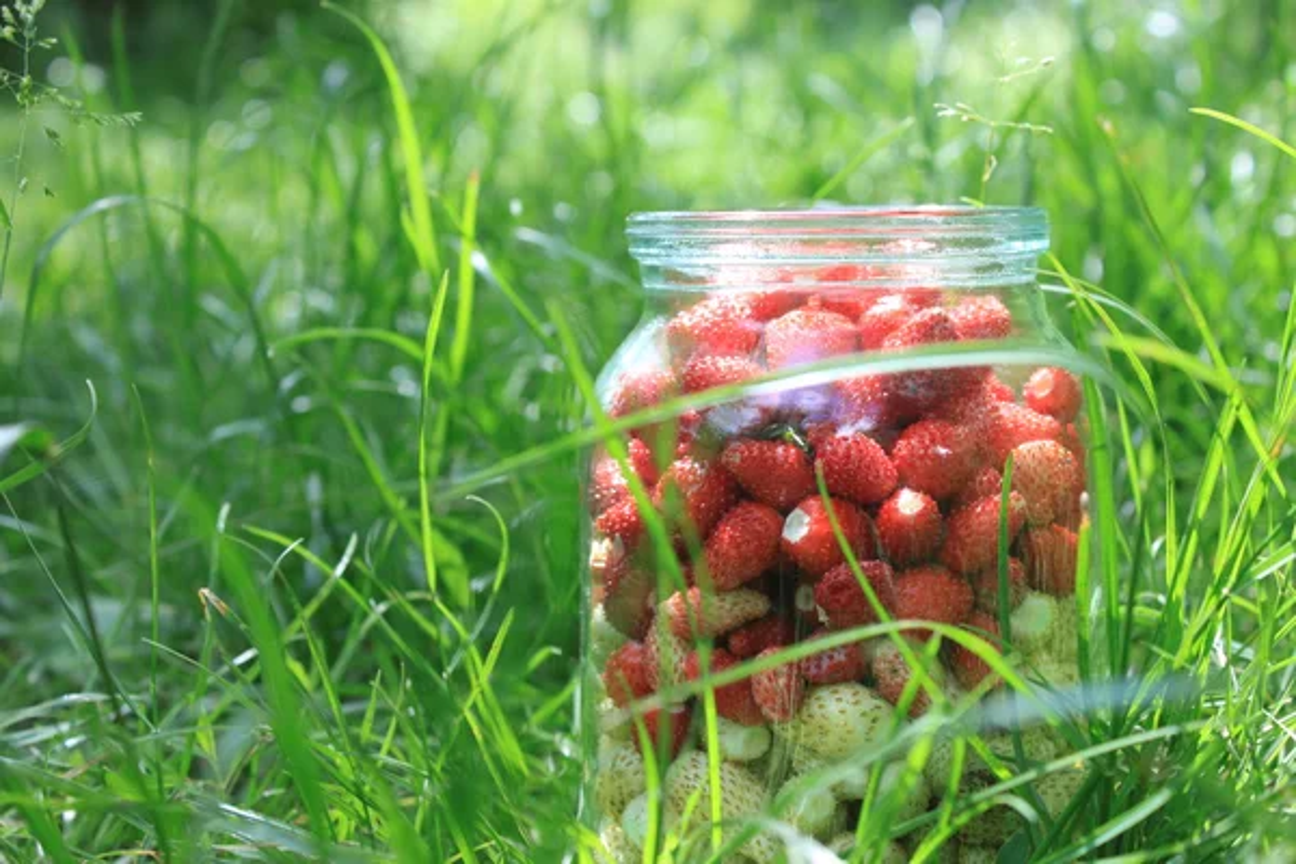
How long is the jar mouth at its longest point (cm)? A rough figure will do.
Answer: 9
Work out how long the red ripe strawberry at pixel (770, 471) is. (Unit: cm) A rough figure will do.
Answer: 2
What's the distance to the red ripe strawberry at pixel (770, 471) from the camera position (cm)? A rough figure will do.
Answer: 44
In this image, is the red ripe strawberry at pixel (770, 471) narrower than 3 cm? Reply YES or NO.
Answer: YES.
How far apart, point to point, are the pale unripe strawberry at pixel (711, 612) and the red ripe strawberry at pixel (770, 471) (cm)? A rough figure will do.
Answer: 3
